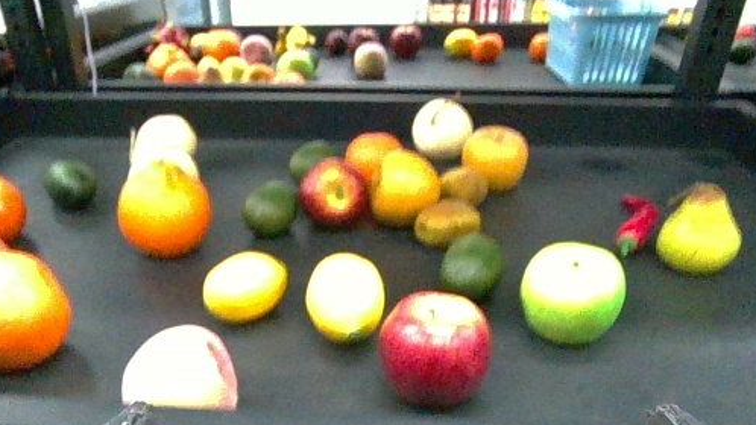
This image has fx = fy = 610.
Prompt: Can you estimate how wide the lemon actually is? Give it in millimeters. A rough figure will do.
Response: 69 mm

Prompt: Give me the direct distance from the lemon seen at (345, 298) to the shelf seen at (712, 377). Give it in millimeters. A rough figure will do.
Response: 305 mm

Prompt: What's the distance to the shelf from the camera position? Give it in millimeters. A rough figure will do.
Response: 487 mm

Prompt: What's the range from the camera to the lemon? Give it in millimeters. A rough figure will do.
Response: 504 mm

